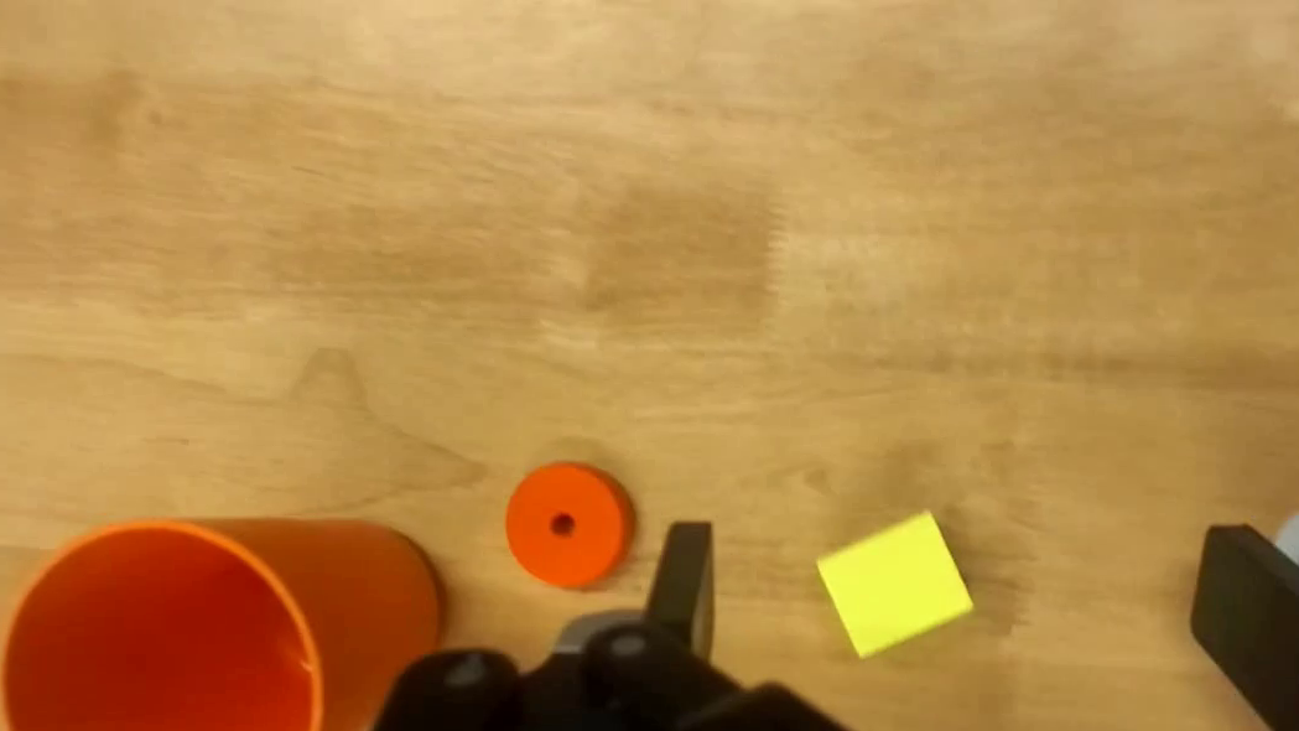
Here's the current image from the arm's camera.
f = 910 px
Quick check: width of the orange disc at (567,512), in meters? around 0.038 meters
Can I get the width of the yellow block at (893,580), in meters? around 0.034 meters
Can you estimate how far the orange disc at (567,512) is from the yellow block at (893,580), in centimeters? around 9.8 centimeters
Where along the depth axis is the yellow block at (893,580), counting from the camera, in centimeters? around 24.3 centimeters
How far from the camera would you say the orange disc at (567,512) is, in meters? around 0.269 meters
